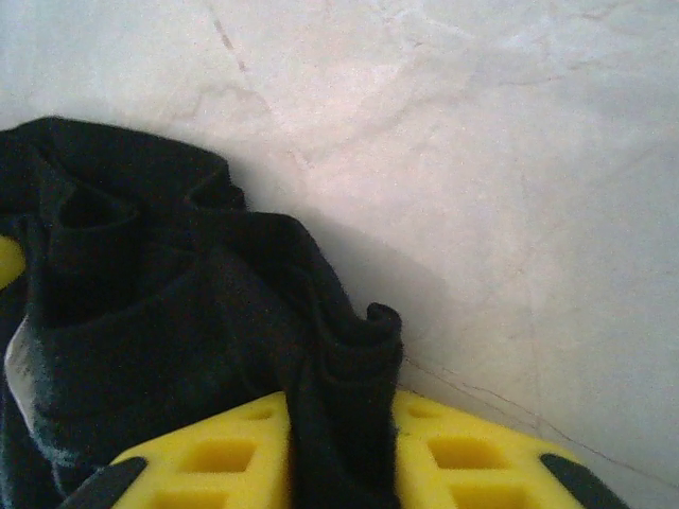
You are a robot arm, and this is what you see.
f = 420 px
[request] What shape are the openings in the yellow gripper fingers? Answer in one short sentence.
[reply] They are roughly four-sided, with rounded corners.
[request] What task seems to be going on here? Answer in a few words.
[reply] Picking up or folding dark cloth
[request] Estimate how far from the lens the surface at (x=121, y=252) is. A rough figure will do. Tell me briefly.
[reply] Roughly 107 mm.
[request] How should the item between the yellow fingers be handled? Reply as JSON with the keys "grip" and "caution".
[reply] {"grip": "pinch the fabric firmly between the fingers", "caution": "move slowly so it does not slip out or snag"}
